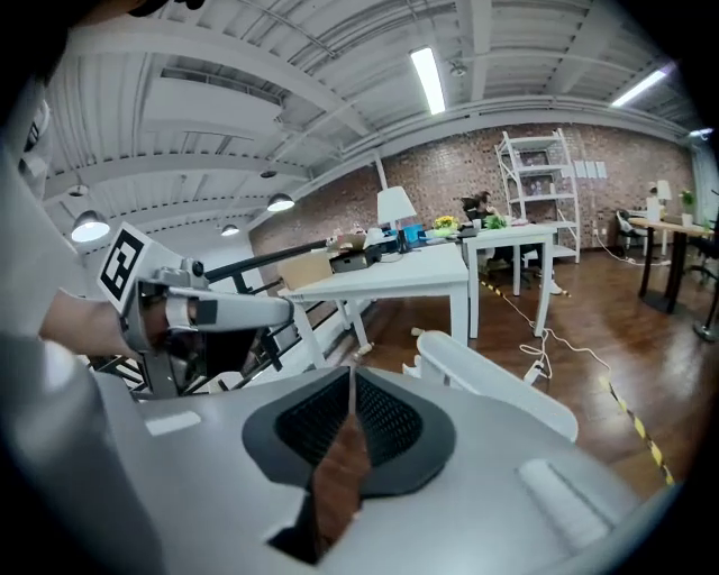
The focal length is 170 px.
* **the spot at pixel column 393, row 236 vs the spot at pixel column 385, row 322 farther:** the spot at pixel column 385, row 322
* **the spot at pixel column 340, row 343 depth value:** 1.6 m
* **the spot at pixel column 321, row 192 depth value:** 3.9 m
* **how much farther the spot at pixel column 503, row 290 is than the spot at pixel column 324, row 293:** 0.9 m
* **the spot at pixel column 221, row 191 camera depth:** 3.3 m
